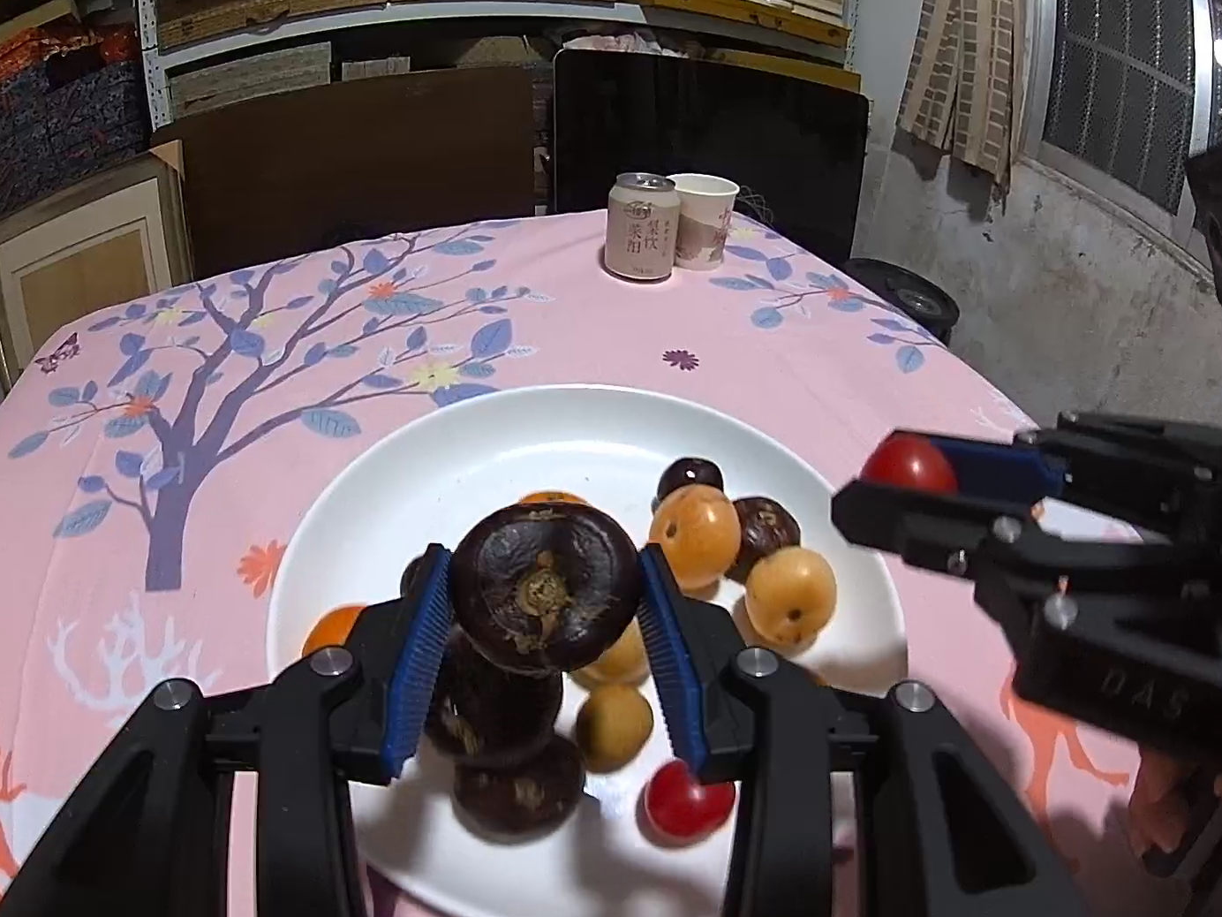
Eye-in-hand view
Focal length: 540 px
To correct an aim that landed on the dark round fruit seen at 547,583 when the dark wrinkled fruit seen at 768,527 was the target, which way in the image should it move, left or right?
a: right
b: left
a
Split the photo with one vertical cut so the dark round fruit seen at 547,583 and the dark wrinkled fruit seen at 768,527 land in different parts: is the dark wrinkled fruit seen at 768,527 in the right or left part?
a: left
b: right
b
In a camera coordinate system whose z axis points into the scene, would the dark wrinkled fruit seen at 768,527 sit at a higher z than the dark round fruit seen at 547,583?
a: no
b: yes
b
Towing the dark round fruit seen at 547,583 and the dark wrinkled fruit seen at 768,527 away from the lens together, is the dark round fruit seen at 547,583 the trailing one?
a: no
b: yes
b
